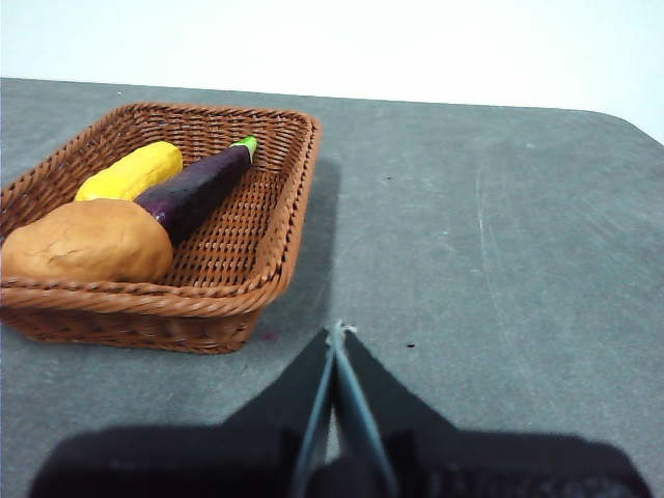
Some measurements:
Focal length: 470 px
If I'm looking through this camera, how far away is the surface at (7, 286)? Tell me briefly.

Depth: 22.6cm.

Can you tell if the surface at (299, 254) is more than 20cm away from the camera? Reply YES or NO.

YES

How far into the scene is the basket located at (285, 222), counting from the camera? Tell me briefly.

Roughly 28.1cm from the viewpoint.

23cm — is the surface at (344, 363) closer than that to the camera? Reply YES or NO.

YES

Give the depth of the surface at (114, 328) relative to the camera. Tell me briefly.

25.5cm.

